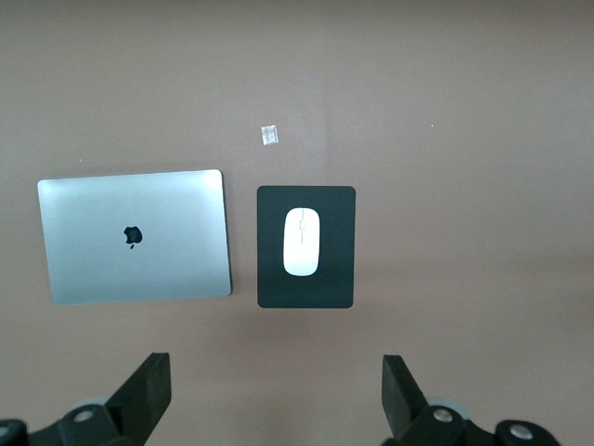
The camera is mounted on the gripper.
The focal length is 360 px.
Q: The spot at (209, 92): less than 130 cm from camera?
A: Yes
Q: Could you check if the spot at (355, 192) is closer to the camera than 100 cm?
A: Yes
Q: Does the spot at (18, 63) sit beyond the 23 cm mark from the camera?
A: Yes
